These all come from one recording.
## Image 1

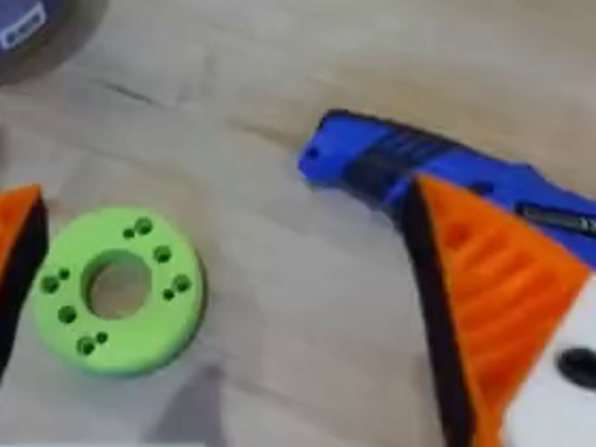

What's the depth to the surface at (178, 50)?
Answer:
Roughly 47.1 cm.
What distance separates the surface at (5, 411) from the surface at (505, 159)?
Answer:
roughly 30.2 cm
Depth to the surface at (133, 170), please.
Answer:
It's roughly 44.3 cm from the lens.
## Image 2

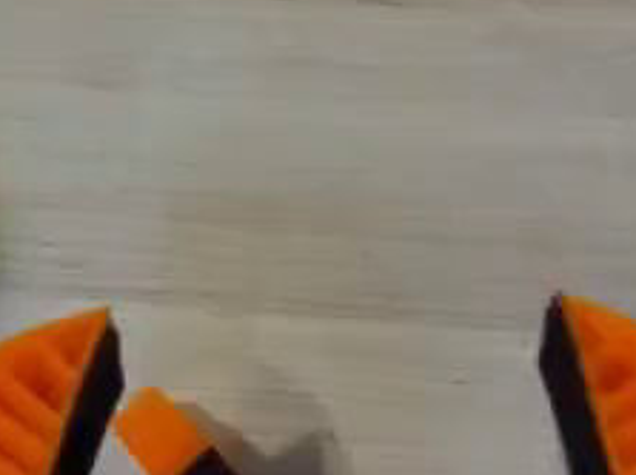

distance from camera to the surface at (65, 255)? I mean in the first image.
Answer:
The camera is 40.3 cm from the surface at (65, 255).
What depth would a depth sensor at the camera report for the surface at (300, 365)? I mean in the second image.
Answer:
About 39.6 cm from the camera.
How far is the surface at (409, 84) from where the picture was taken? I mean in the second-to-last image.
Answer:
46.9 cm.
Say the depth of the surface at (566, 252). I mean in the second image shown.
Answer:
It's about 40.9 cm away.
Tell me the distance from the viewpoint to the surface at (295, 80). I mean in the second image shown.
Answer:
About 43.5 cm.
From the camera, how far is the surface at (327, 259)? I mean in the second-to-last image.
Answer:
I'd say 43.0 cm.
